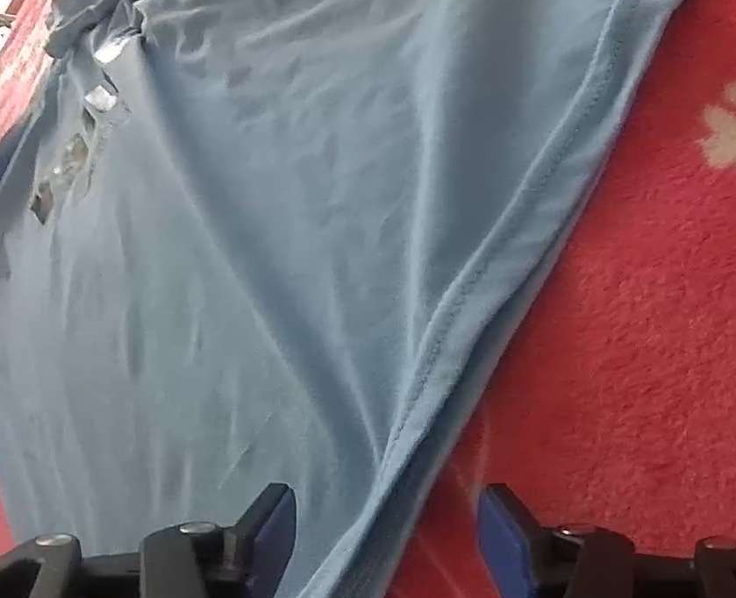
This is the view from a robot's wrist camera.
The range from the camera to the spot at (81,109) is 0.430 m.
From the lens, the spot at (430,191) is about 0.190 m away.
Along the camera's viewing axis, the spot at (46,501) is 0.322 m out.
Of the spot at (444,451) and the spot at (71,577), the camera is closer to the spot at (71,577).
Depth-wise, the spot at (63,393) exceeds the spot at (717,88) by 0.181 m.
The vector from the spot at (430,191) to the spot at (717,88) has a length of 0.087 m.
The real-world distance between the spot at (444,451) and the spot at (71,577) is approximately 0.108 m.
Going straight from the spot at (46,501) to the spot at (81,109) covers 0.273 m.
